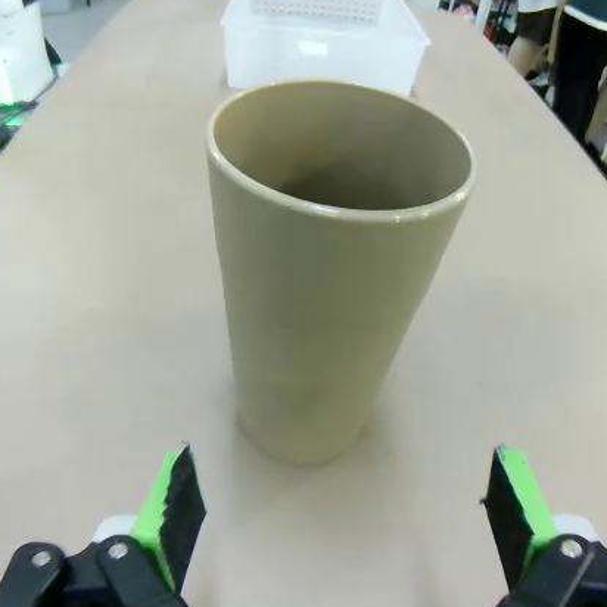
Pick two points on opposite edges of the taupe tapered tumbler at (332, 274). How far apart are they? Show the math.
Physical span ≈ 7.3 cm
Edges: (214, 221), (415, 312)
Span in the image = √((415 − 214)² + (312 − 221)²) = 221 px
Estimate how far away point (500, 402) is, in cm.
29.4
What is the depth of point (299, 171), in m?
0.209
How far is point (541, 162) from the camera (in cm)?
50.2
